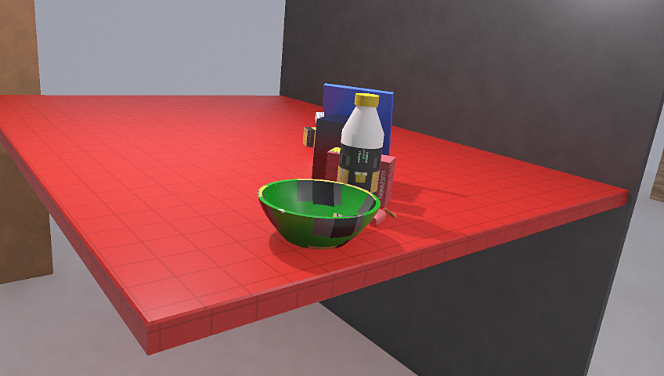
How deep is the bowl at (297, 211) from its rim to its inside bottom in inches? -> 1.8 inches.
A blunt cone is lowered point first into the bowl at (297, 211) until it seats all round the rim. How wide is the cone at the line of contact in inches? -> 5.1 inches.
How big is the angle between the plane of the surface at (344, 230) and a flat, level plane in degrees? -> 60 degrees.
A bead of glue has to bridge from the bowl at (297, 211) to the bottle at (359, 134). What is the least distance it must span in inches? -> 0.5 inches.
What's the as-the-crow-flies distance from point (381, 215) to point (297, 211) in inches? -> 4.2 inches.
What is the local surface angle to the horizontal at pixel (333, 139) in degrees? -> 90 degrees.
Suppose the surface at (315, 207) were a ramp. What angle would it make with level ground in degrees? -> 52 degrees.
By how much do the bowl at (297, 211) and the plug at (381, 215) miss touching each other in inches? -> 1.0 inches.
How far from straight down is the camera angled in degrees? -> 73 degrees.
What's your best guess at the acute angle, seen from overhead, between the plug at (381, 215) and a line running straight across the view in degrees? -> 64 degrees.
